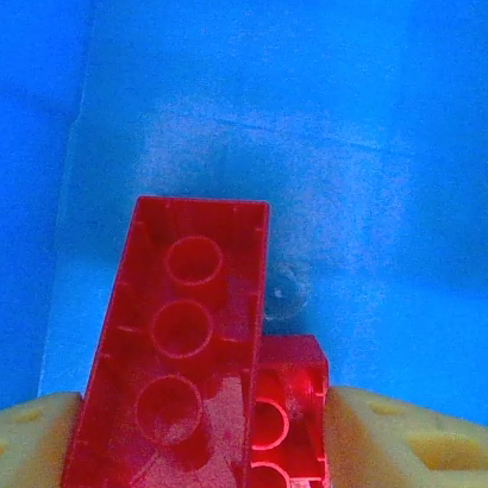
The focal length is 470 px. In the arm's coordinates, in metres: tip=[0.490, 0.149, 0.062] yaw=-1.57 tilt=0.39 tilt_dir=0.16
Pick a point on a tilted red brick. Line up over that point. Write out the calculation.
Tilted red brick: at (176, 356)
Spot straight below the gripper: (205, 412)
Gap right in the picture ≈ -0.005 m
Gap up in the picture ≈ 0.014 m
Picture right, in the arm's axes = (cos(yaw), sin(yaw)) = (cos(-1.57), sin(-1.57)) = (0.001, -1.000)
Picture up, in the arm's axes = (-sin(yaw), cos(yaw)) = (1.000, 0.001)
Move = gap right * picture right + gap up * picture up = -0.005 * (0.001, -1.000) + 0.014 * (1.000, 0.001) = (0.014, 0.005) m
Goal = tip + move = (0.490, 0.149) + (0.014, 0.005) = (0.504, 0.154) m
Distance to move = sqrt(0.014^2 + 0.005^2) = 0.015 m
Lined up before moving (within 0.02 m)? 0.015 < 0.02, so yes
